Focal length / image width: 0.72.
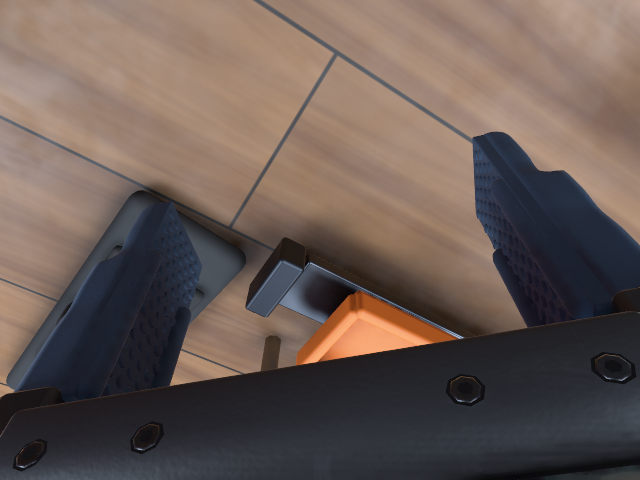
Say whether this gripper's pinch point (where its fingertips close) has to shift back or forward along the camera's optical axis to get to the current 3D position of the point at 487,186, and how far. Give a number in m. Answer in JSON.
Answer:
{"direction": "back", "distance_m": 0.020}

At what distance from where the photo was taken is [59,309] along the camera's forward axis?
356 millimetres

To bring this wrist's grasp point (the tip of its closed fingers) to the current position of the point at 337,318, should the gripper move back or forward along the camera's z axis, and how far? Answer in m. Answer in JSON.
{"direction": "forward", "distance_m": 0.132}

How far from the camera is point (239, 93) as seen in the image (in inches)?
10.75

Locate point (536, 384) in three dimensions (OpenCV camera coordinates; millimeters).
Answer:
(27, 18, 58)

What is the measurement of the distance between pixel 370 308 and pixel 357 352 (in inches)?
2.15

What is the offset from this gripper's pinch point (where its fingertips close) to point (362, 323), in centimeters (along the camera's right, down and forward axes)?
(2.6, 6.5, 14.9)

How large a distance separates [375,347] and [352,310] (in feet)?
0.177

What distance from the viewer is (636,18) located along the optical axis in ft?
0.802

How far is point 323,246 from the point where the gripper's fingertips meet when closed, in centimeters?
18.5

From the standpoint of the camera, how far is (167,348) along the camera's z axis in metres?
0.127

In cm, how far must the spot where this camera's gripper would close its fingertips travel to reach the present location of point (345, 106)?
14.1

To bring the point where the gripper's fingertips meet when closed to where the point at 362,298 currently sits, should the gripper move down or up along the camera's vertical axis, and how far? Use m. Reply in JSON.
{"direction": "down", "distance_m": 0.046}

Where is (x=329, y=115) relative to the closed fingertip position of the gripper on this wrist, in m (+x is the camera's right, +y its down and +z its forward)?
(0.004, -0.063, 0.126)

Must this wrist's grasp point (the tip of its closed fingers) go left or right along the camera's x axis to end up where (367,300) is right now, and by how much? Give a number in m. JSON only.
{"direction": "right", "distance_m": 0.027}

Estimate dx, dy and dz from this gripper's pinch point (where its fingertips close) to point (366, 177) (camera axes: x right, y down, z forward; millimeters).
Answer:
(28, -30, 150)

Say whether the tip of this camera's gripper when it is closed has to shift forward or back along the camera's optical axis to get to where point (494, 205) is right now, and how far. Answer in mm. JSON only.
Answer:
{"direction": "back", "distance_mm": 25}

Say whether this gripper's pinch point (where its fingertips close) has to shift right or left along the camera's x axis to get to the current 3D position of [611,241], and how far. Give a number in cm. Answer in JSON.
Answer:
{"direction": "right", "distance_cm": 5.3}

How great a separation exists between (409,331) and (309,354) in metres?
0.065

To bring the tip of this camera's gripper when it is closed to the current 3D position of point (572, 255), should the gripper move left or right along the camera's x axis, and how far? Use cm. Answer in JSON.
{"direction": "right", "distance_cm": 4.6}
